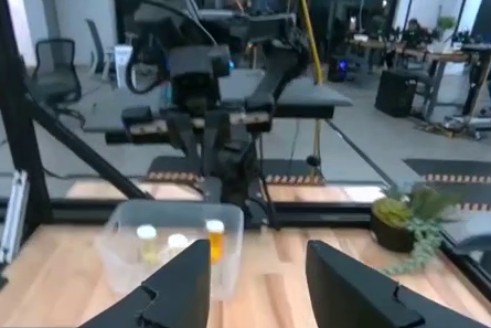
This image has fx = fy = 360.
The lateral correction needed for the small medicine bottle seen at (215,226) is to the left.
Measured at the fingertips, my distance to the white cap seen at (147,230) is 44.8 centimetres.
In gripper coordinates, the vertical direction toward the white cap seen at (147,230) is down.
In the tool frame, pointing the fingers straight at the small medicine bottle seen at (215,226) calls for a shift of 3.2 centimetres left and 18.7 centimetres down.
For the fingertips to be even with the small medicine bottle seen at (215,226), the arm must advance 40.1 centimetres.
